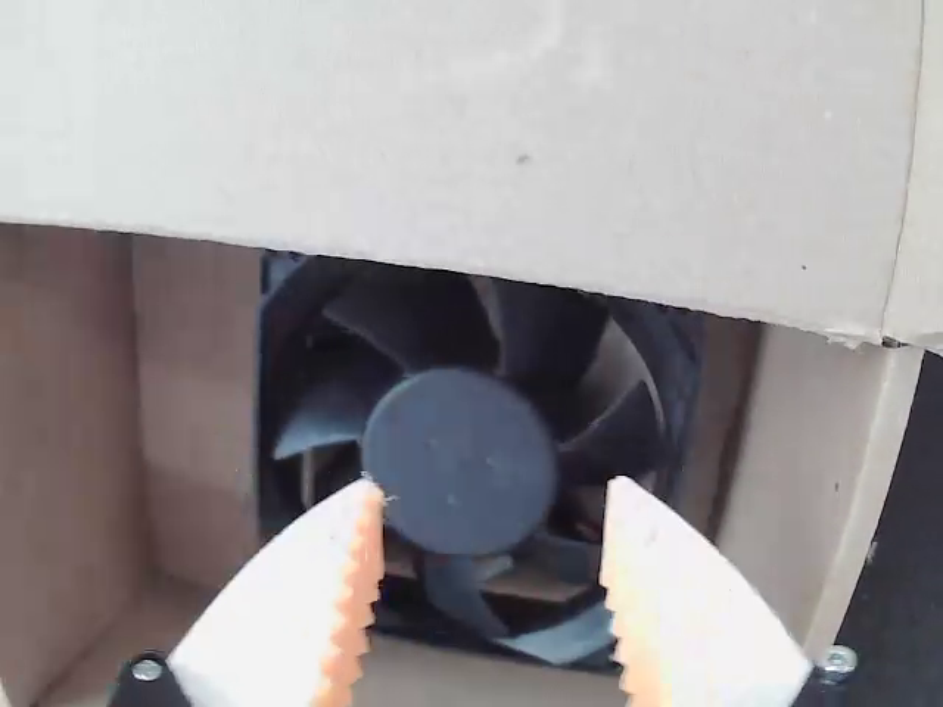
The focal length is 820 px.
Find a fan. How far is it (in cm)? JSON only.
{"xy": [464, 458], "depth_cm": 17.2}
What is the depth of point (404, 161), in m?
0.098
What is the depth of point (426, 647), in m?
0.220
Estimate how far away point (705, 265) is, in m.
0.097
